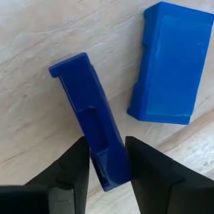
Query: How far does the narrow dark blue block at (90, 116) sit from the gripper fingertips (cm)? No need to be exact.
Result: 4 cm
